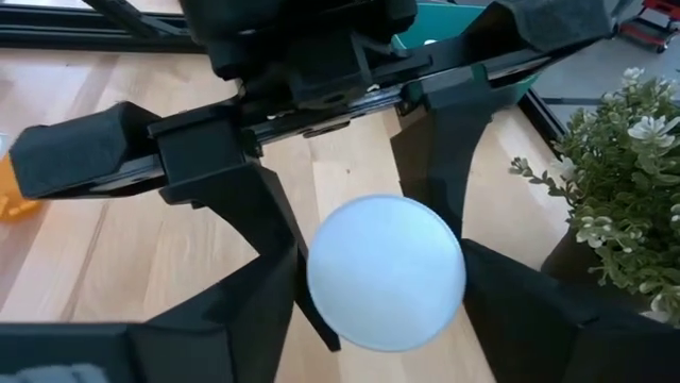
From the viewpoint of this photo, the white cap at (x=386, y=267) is 0.098 meters away.
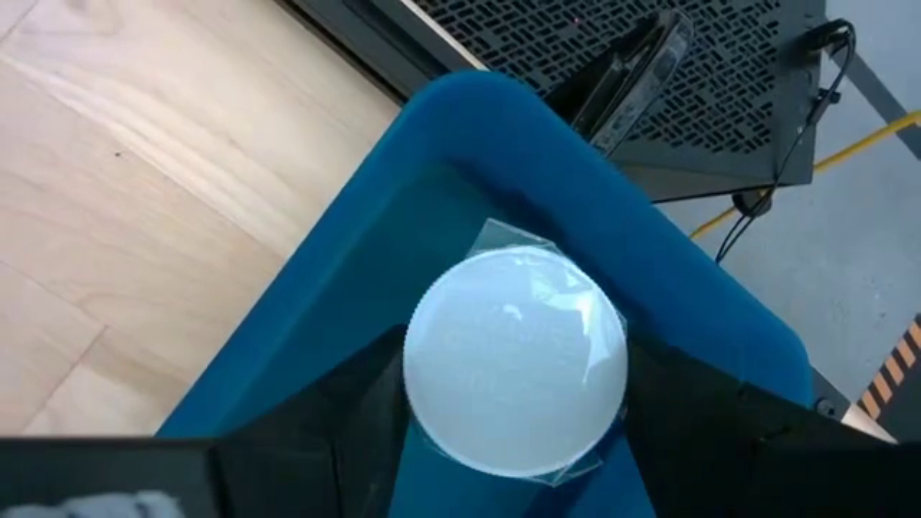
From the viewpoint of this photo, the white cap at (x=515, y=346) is 0.092 meters away.
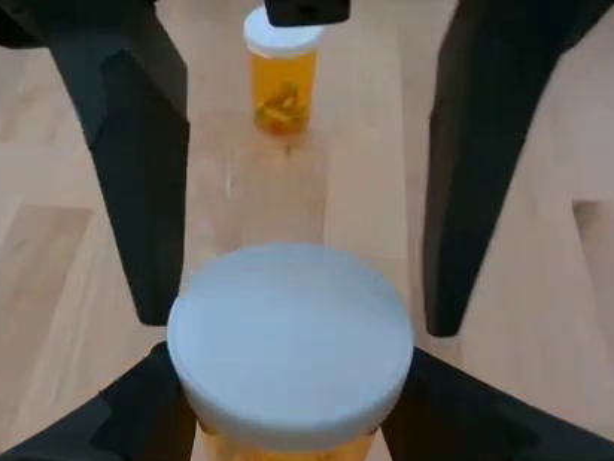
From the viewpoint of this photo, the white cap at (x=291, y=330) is 0.086 meters away.
